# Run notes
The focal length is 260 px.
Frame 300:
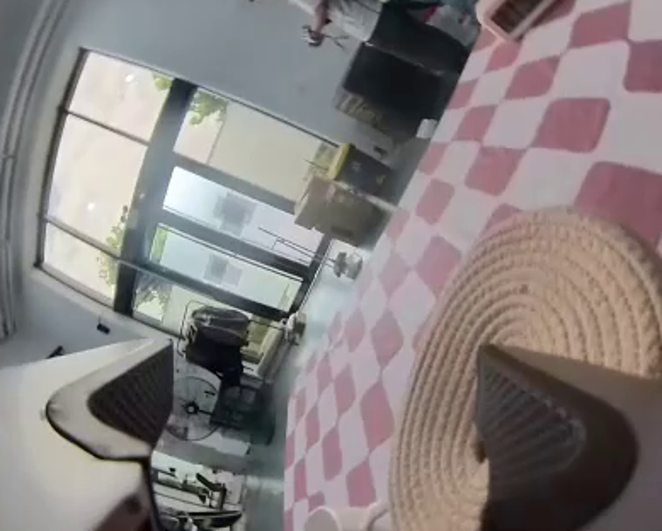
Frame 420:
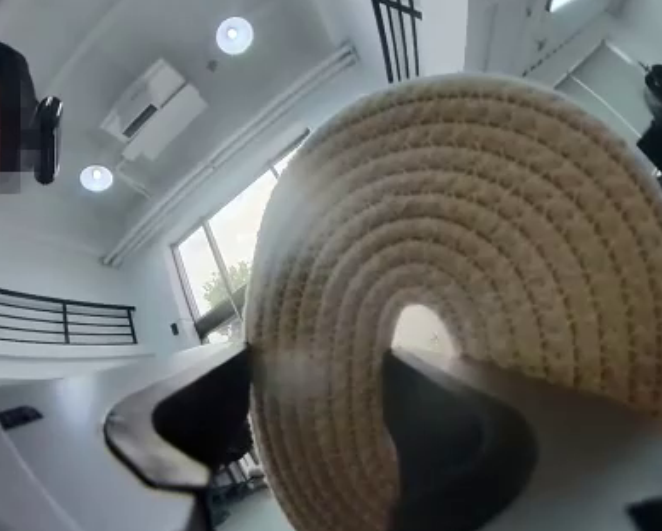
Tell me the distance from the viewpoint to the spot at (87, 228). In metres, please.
3.93 metres.

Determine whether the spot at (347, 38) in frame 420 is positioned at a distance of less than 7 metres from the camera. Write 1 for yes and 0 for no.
1

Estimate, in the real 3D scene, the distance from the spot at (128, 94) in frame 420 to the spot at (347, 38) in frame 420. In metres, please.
3.49 metres.

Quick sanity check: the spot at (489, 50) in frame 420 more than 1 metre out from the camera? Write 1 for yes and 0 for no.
1

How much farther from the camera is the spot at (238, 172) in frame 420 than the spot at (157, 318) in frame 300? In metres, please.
0.57 metres.

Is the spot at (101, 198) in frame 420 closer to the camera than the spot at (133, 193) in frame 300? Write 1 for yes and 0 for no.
0

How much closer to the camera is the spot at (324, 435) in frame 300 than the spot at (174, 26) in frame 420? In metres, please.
2.03 metres.

